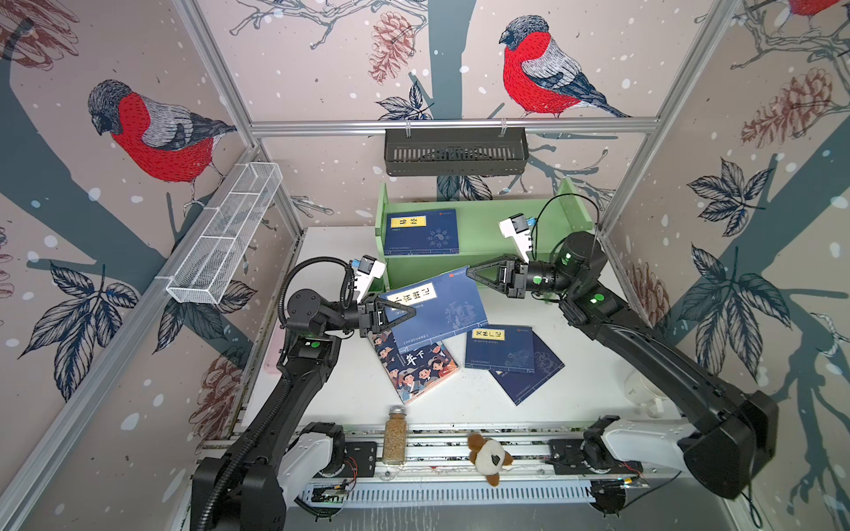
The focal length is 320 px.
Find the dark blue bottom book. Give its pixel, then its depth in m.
(519, 385), 0.845 m
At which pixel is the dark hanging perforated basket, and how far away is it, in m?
(425, 151), 1.077 m
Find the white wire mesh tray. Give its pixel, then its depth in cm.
(223, 247), 76.3 cm
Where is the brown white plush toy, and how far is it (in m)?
(484, 452), 0.732 m
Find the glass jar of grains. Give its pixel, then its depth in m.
(396, 432), 0.740 m
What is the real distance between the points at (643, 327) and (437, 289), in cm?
34.5
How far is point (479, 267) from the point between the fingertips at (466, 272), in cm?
2.7
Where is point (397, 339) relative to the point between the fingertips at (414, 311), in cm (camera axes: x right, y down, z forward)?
-3.3, 5.4, -0.4
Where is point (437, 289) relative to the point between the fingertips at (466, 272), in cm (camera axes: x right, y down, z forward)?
-5.6, 3.3, 0.8
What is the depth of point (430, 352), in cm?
88.7
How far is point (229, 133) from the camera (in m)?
0.89
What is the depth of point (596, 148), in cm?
102.2
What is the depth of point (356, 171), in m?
1.08
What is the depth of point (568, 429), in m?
0.81
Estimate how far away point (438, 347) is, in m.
0.90
